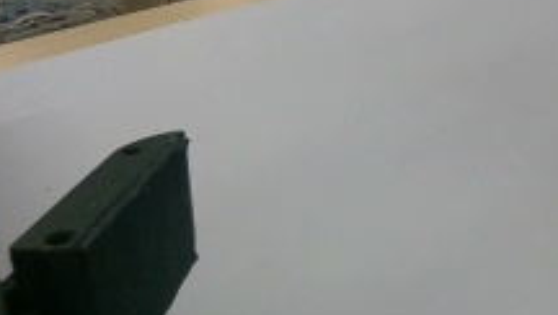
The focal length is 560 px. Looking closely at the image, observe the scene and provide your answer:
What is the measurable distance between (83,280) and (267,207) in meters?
0.228

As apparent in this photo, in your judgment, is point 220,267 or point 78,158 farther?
point 78,158

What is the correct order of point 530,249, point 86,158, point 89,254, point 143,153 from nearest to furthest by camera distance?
point 89,254 → point 143,153 → point 530,249 → point 86,158

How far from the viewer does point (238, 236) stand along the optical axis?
28.1cm

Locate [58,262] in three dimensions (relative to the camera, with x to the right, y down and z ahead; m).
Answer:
(-0.025, 0.012, 0.069)

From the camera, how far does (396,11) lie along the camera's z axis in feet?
1.639

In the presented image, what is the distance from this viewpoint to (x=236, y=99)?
1.264 ft

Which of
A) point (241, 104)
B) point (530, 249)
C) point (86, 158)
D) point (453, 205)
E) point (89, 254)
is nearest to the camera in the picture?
point (89, 254)

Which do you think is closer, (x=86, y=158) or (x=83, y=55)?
(x=86, y=158)

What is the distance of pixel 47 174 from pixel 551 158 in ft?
0.948

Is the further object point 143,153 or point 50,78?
point 50,78

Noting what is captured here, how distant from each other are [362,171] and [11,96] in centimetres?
24.6

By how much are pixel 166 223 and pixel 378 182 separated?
231mm

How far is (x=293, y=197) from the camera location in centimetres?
30.2

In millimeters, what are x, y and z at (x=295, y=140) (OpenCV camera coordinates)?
(11, -10, 344)

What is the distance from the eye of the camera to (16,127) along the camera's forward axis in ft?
1.213

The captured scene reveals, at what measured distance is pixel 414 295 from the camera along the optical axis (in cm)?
24.5

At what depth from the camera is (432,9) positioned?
1.646 ft

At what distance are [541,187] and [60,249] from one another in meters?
0.284

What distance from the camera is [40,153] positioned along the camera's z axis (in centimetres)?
34.5

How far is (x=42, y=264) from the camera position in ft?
0.228

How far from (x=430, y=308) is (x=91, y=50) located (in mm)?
333

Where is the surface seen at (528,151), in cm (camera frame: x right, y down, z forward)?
(15.1, -0.4, 32.4)
